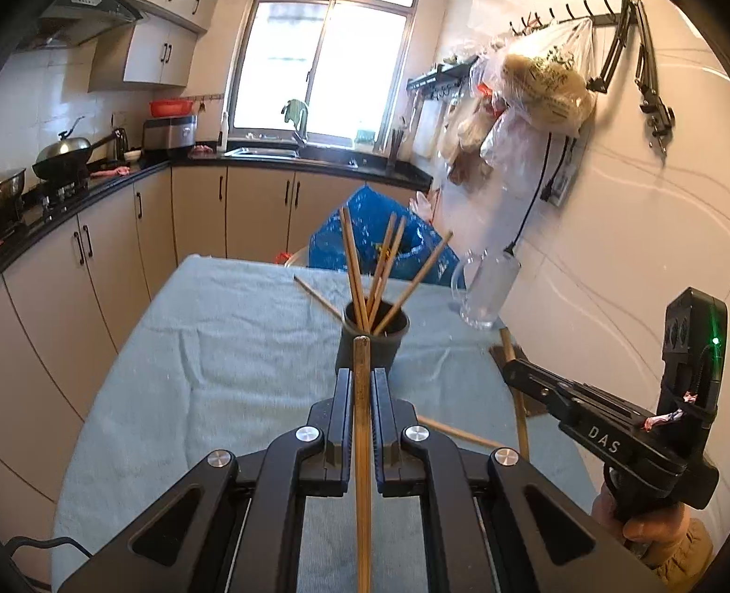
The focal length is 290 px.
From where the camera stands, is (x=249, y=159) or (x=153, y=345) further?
(x=249, y=159)

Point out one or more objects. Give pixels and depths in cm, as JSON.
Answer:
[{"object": "wrinkly light blue cloth", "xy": [233, 365], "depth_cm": 35.3}]

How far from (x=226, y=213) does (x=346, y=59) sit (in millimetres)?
1341

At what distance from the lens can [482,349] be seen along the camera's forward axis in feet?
1.658

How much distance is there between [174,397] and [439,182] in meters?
1.385

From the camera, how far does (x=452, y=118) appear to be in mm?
1061

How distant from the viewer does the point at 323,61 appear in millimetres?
1475

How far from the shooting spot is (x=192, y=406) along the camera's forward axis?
0.283 metres

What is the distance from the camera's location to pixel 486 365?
46.9 centimetres

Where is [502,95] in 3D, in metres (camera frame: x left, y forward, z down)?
(-0.337, 0.521, -0.496)

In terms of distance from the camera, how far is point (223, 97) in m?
1.437

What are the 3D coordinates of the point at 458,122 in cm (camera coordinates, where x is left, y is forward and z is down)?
(-38.8, 99.7, -72.8)

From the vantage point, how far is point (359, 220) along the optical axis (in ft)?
2.737

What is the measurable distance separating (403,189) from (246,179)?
83.0 cm

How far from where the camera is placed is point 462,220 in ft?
3.533

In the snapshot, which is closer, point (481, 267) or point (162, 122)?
point (481, 267)

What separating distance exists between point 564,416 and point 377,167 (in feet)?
5.781

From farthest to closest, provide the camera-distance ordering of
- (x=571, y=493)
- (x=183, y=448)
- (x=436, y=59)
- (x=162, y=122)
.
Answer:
(x=436, y=59), (x=162, y=122), (x=571, y=493), (x=183, y=448)
